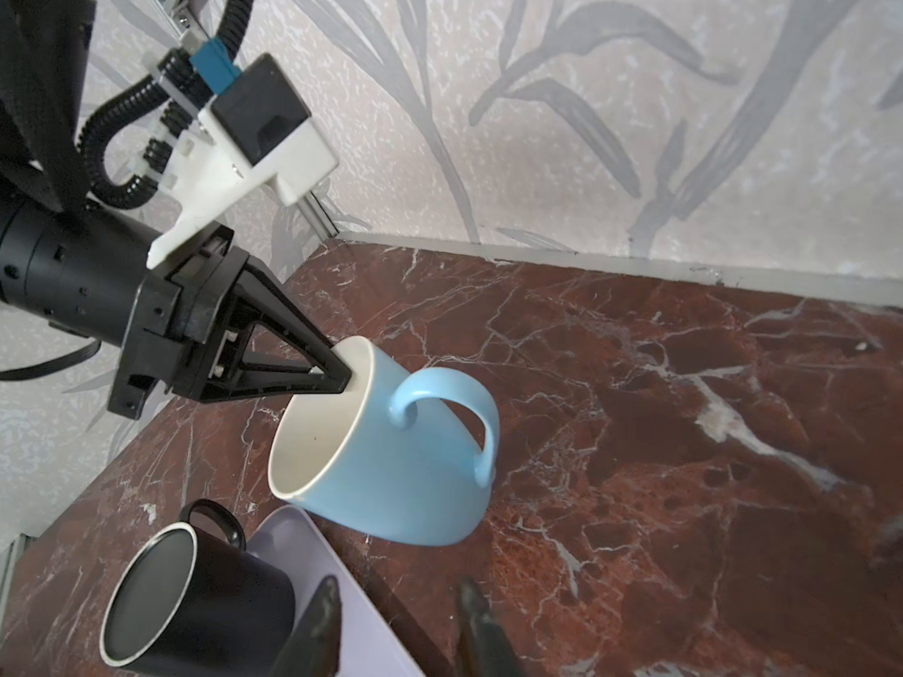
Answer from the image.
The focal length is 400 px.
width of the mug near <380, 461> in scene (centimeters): 7.8
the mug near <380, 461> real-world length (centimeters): 12.0
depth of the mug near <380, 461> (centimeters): 17.5
